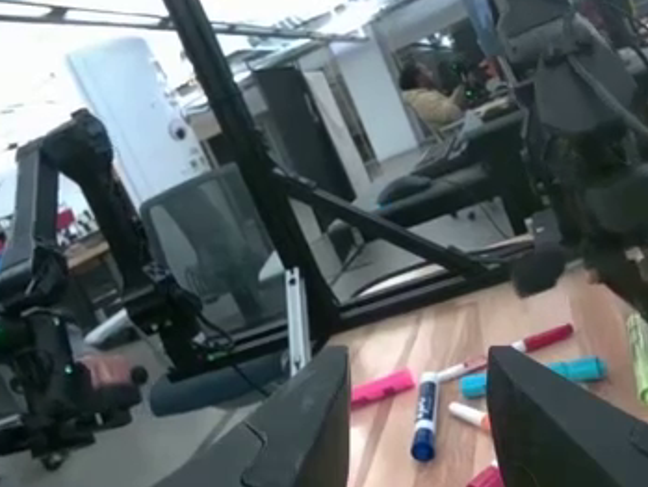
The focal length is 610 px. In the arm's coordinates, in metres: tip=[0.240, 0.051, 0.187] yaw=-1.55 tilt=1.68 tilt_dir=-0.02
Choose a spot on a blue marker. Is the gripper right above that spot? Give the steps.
Blue marker: pixel (426, 404)
Spot straight below the gripper: below the image
Offset right in the image ≈ -0.023 m
Offset up in the image ≈ 0.368 m
Image right, in the arm's axes = (cos(yaw), sin(yaw)) = (cos(-1.55), sin(-1.55)) = (0.021, -1.000)
Image up, in the arm's axes = (-sin(yaw), cos(yaw)) = (1.000, 0.021)
Move = offset right · image right + offset up · image up = -0.023 · (0.021, -1.000) + 0.368 · (1.000, 0.021) = (0.368, 0.031) m
Target = tip + move = (0.240, 0.051) + (0.368, 0.031) = (0.608, 0.082) m
Distance to move = √(0.368² + 0.031²) = 0.369 m
Lined up (within 0.02 m)? 0.369 ≥ 0.02, so no
